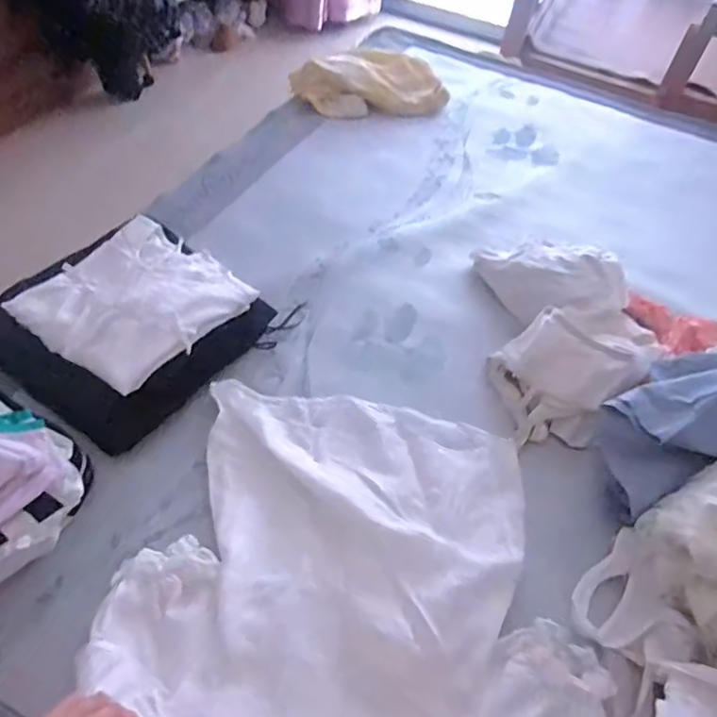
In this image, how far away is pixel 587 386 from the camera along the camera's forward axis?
0.791m

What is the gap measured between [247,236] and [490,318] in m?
0.451

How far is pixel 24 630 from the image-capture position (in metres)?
0.596

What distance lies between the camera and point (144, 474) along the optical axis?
71.2 cm

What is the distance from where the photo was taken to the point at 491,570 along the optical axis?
63.7 cm

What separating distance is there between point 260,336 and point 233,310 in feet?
0.208

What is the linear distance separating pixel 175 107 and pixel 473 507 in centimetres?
193.8

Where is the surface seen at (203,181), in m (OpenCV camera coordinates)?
(-0.306, -0.348, 1.101)

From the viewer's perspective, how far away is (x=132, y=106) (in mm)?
1994

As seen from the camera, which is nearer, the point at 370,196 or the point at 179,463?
the point at 179,463

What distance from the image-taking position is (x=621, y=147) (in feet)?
4.263

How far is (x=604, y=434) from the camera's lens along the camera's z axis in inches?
31.18

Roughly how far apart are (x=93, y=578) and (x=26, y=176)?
164.7cm

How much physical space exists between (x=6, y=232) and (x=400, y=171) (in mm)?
1354

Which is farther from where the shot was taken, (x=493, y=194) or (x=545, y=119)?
(x=545, y=119)

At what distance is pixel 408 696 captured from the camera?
0.564 m

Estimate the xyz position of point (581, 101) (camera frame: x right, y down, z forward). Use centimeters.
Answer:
(56.8, -65.5, 142.4)

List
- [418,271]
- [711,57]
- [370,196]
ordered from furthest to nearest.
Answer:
[711,57], [370,196], [418,271]

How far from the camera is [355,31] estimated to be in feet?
8.283

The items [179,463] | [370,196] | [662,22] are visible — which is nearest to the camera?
[179,463]

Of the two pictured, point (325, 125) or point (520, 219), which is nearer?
point (520, 219)

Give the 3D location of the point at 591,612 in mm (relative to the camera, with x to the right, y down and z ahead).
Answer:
(273, 297, 653)

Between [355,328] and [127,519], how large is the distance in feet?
1.414
